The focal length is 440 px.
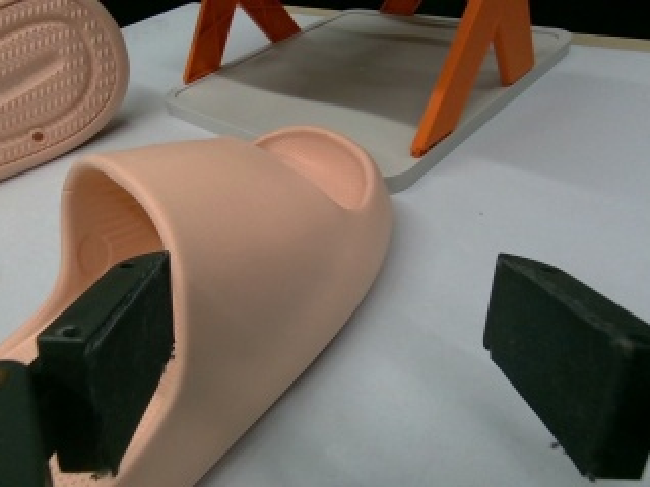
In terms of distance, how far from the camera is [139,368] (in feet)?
0.25

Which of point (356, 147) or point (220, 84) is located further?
point (220, 84)

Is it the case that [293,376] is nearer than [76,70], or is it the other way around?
[293,376]

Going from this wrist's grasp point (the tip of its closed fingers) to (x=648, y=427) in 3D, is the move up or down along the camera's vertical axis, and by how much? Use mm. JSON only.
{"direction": "down", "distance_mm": 21}

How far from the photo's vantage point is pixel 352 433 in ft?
0.51

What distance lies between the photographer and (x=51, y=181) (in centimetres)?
30.3

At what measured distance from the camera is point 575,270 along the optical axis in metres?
0.20

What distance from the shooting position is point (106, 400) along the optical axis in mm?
65

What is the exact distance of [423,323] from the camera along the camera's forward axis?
0.18 meters

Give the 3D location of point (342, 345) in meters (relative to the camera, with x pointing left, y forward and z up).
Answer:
(-0.007, 0.181, -0.042)

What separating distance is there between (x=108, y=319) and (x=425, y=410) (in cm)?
12.3

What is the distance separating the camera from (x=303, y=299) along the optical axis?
0.16 m

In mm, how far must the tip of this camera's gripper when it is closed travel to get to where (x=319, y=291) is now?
50

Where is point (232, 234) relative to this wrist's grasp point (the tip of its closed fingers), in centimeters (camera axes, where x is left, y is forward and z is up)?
(2.9, 2.7, 0.9)

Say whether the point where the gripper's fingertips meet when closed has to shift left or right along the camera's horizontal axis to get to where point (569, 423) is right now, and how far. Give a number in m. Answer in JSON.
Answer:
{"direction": "right", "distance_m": 0.043}

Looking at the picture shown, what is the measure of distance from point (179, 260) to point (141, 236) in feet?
0.26

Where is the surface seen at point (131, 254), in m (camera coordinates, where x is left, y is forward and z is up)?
(0.087, 0.191, -0.005)

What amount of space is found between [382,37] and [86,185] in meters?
0.34

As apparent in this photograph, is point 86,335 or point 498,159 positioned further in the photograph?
point 498,159

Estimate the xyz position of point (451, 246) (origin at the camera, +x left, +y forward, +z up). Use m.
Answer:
(-0.060, 0.216, -0.001)

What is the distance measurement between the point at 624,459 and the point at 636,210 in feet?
0.61

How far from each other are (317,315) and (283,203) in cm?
4.3

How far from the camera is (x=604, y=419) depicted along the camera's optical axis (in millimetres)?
72

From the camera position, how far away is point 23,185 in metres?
0.30

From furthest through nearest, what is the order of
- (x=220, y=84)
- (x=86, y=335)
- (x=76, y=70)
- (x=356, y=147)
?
1. (x=220, y=84)
2. (x=76, y=70)
3. (x=356, y=147)
4. (x=86, y=335)

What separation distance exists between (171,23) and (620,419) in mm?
669

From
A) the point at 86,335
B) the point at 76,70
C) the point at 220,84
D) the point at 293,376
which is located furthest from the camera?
the point at 220,84
